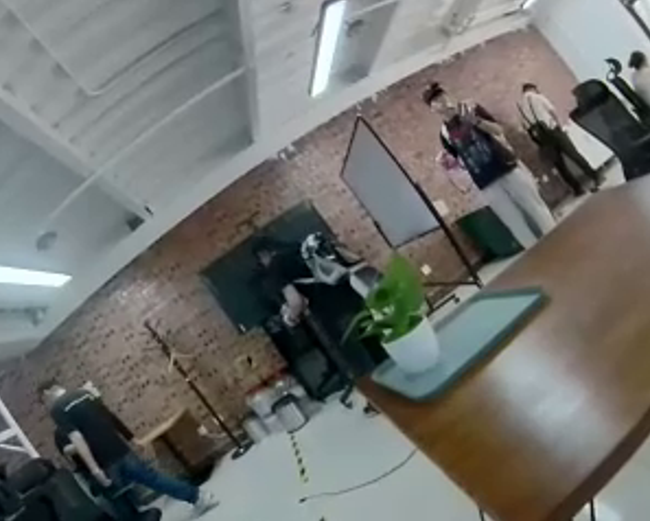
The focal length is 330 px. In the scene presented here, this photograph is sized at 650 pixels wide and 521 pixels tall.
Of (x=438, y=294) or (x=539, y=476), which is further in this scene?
(x=438, y=294)

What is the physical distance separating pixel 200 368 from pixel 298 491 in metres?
2.05

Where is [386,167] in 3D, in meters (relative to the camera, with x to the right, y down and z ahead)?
(0.432, -0.658, 2.428)

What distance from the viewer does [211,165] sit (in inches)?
150.03

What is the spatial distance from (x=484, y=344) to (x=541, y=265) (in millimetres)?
318

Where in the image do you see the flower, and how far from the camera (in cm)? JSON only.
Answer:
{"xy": [397, 305], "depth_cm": 61.0}

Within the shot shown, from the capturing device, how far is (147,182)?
335.2 centimetres

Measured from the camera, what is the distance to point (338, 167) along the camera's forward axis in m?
4.00

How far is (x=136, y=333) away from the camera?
10.931ft

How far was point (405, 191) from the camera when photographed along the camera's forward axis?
2378 mm

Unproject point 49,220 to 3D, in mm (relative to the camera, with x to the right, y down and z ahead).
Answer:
(-2138, -459, 2170)

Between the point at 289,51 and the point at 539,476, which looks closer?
the point at 539,476

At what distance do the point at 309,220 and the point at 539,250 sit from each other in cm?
237.8

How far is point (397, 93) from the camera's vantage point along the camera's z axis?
4343 millimetres

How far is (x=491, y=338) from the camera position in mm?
580

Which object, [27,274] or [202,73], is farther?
[202,73]

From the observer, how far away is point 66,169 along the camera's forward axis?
2.27 metres

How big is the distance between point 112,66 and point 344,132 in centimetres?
270.1
